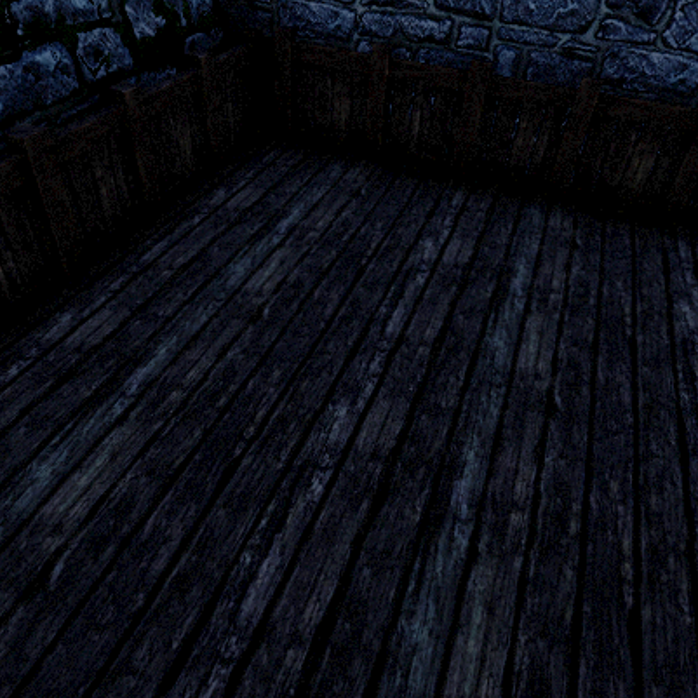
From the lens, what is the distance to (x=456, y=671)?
91.7 inches

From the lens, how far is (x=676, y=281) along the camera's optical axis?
4.49 metres

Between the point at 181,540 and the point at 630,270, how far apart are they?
3946 millimetres

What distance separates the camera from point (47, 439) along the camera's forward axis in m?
3.03

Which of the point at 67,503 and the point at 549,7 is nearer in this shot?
the point at 67,503

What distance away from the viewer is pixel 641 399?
11.5 ft

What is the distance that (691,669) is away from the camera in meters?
2.39

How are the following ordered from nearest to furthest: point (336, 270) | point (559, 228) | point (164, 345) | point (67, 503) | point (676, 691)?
point (676, 691) → point (67, 503) → point (164, 345) → point (336, 270) → point (559, 228)

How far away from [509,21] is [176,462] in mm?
4382

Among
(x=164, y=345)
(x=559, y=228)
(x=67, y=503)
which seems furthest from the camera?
(x=559, y=228)

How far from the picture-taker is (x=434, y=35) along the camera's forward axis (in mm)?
4885

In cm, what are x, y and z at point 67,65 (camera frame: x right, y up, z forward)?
(-200, 201, 383)

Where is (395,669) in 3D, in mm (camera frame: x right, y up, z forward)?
(188, -1292, 2318)

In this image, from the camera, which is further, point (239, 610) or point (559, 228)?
point (559, 228)

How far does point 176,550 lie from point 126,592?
263 millimetres

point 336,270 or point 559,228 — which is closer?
point 336,270

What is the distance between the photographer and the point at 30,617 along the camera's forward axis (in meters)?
2.36

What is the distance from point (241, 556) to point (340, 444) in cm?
79

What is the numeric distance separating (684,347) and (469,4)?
3.28m

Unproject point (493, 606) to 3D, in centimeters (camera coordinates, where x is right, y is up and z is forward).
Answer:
(64, -113, 253)

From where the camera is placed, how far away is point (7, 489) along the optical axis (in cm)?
278

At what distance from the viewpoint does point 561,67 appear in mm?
4695

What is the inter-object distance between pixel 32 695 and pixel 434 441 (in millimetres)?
2121
